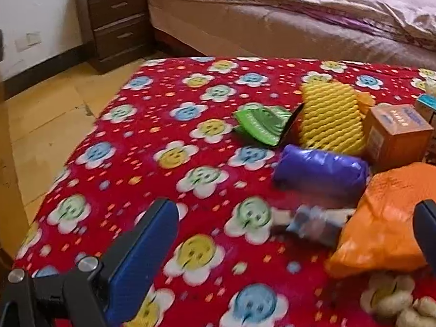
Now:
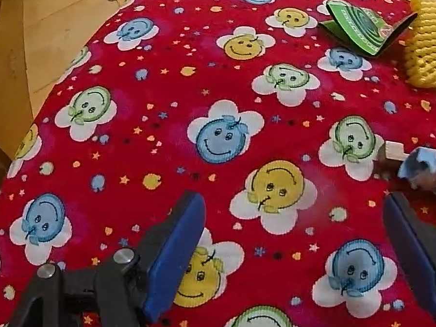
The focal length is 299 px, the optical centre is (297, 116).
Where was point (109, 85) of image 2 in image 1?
[83, 193]
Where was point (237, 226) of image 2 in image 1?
[168, 280]
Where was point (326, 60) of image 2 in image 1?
[235, 157]
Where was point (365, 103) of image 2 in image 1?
[263, 185]
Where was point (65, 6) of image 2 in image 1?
[47, 121]
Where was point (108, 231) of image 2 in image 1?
hidden
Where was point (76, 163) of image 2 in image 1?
[66, 246]
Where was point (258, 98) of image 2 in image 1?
[181, 194]
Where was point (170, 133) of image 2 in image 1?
[125, 223]
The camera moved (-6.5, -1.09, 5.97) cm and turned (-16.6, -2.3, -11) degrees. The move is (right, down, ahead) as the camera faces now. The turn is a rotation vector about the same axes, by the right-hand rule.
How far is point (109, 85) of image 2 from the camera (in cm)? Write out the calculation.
Same point in image 1: (83, 193)
Lens distortion: too large to triangulate
Depth by eye ≈ 16.1 cm
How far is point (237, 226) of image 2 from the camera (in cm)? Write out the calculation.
Same point in image 1: (168, 280)
Lens distortion: too large to triangulate
Depth by eye ≈ 13.0 cm
